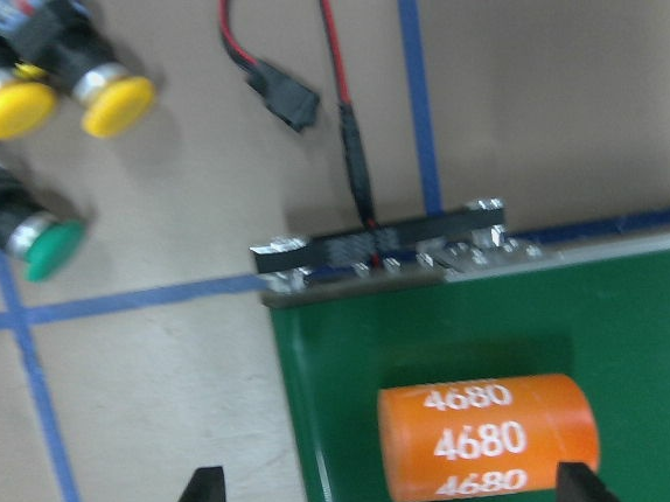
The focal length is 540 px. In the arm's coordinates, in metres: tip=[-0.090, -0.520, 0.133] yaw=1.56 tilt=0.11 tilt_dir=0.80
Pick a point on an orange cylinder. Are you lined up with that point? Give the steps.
Orange cylinder: at (482, 437)
Going straight down, the gripper lands at: (358, 375)
Error right in the image: about 0.046 m
Error up in the image: about -0.015 m
Image right, in the arm's axes = (cos(yaw), sin(yaw)) = (cos(1.56), sin(1.56)) = (0.011, 1.000)
Image up, in the arm's axes = (-sin(yaw), cos(yaw)) = (-1.000, 0.011)
Move = error right * image right + error up * image up = 0.046 * (0.011, 1.000) + (-0.015) * (-1.000, 0.011) = (0.016, 0.046) m
New position = tip + move = (-0.090, -0.520) + (0.016, 0.046) = (-0.074, -0.474) m
Length of the move = sqrt(0.016^2 + 0.046^2) = 0.049 m
Lined up (within 0.02 m)? 0.049 >= 0.02, so no
